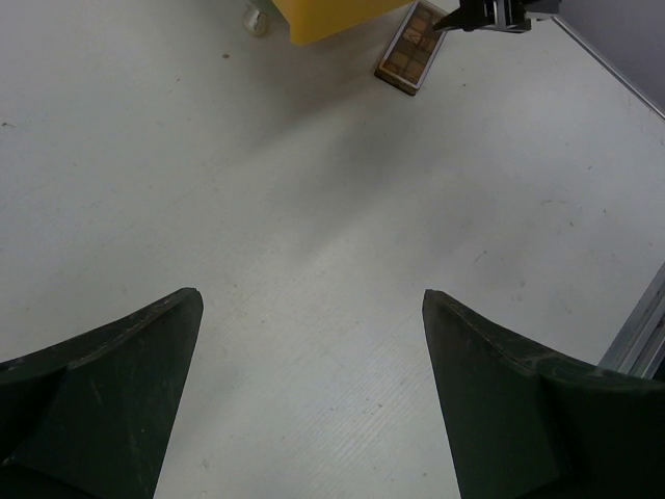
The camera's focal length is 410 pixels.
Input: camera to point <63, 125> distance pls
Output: approximately 36.0 centimeters
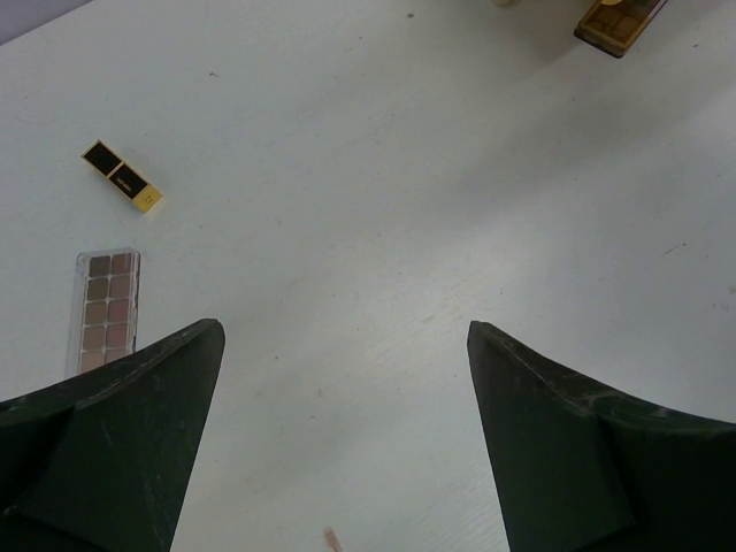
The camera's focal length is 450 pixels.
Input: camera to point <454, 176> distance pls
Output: approximately 39.5 centimeters
